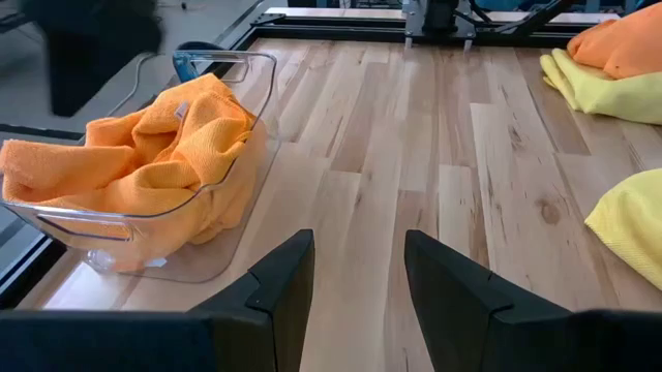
Work out how far the gripper fingertips are from the towel at (161, 151). I need it in cm.
Around 29.3 cm
